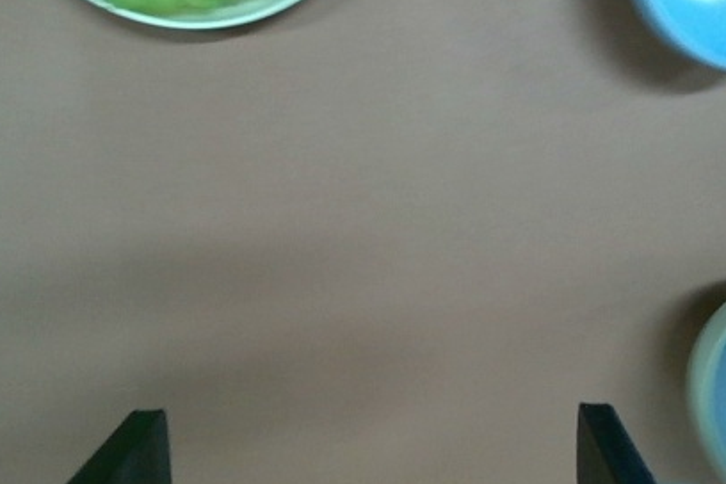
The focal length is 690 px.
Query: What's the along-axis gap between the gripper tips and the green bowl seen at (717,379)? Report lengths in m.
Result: About 0.201 meters, forward only.
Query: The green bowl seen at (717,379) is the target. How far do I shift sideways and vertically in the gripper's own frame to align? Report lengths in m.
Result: It's 0.171 meters right and 0.075 meters down.
